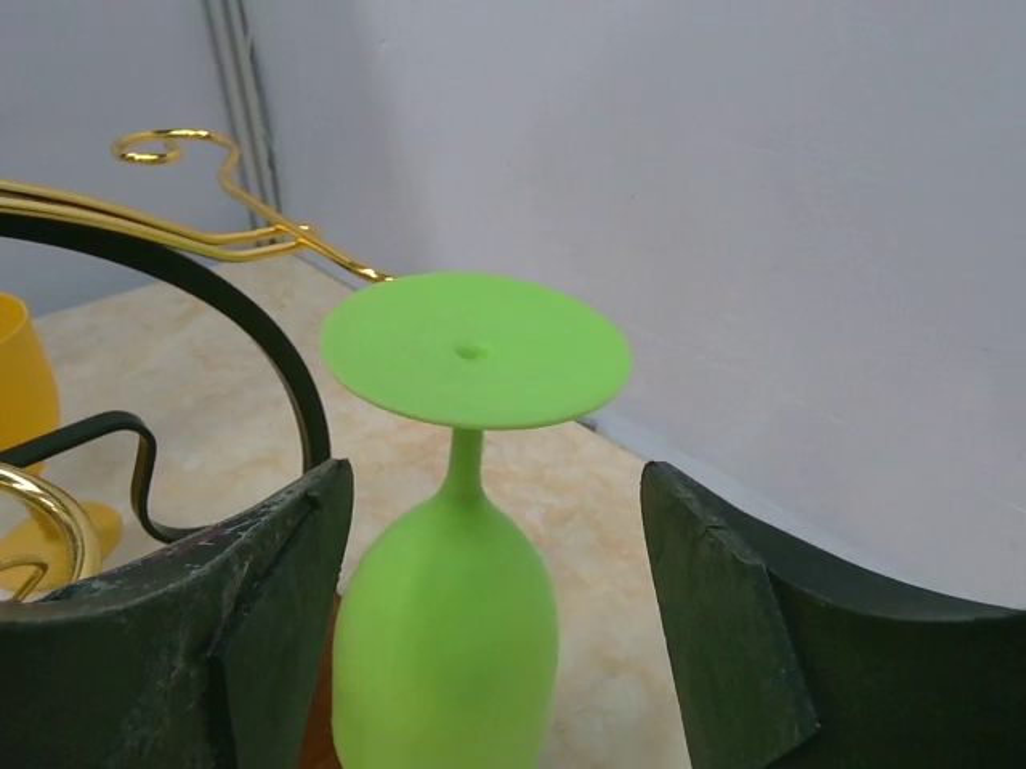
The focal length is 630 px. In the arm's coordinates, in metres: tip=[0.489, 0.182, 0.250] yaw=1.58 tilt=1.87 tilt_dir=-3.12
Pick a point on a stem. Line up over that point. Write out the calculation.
Stem: pixel (460, 484)
Where the gripper would land: (497, 474)
Gap right in the picture ~ -0.010 m
Gap up in the picture ~ 0.022 m
Picture right, in the arm's axes = (cos(yaw), sin(yaw)) = (cos(1.58), sin(1.58)) = (-0.009, 1.000)
Picture up, in the arm's axes = (-sin(yaw), cos(yaw)) = (-1.000, -0.009)
Move = gap right * picture right + gap up * picture up = -0.010 * (-0.009, 1.000) + 0.022 * (-1.000, -0.009) = (-0.022, -0.010) m
Target = tip + move = (0.489, 0.182) + (-0.022, -0.010) = (0.467, 0.172) m
Distance to move = sqrt((-0.022)**2 + (-0.010)**2) = 0.024 m
Lined up already (within 0.02 m)? 0.024 >= 0.02, so no
